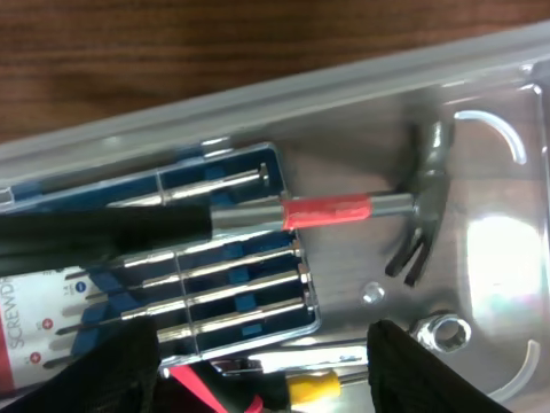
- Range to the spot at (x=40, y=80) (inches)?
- about 6in
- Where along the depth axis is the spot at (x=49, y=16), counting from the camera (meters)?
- about 0.14m
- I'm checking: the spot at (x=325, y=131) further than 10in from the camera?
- no
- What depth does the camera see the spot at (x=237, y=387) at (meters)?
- about 0.15m
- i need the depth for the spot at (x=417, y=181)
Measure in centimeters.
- about 16cm
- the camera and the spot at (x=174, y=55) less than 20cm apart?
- yes
